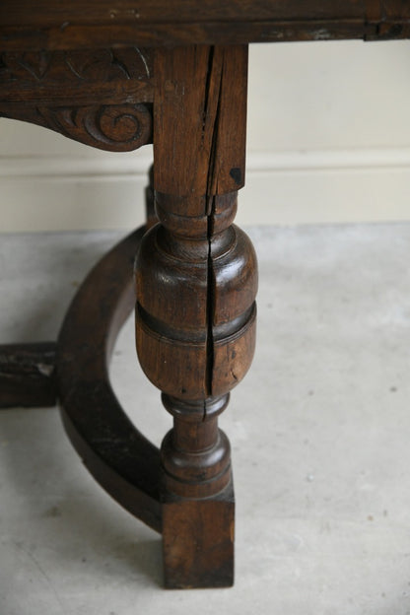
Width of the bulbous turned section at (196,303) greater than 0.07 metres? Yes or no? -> Yes.
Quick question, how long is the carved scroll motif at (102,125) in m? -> 0.12
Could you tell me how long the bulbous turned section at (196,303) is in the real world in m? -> 0.24
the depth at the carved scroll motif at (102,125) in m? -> 1.50
